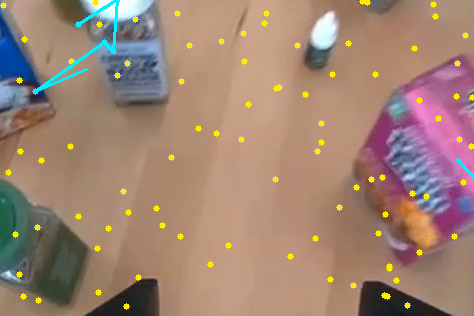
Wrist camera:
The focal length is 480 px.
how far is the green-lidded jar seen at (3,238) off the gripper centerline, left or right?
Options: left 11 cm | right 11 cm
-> left 11 cm
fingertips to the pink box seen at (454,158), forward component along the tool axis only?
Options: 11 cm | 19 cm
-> 11 cm
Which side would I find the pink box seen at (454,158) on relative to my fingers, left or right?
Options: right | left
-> right
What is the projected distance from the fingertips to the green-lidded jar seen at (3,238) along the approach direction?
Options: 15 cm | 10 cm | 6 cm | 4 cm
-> 10 cm
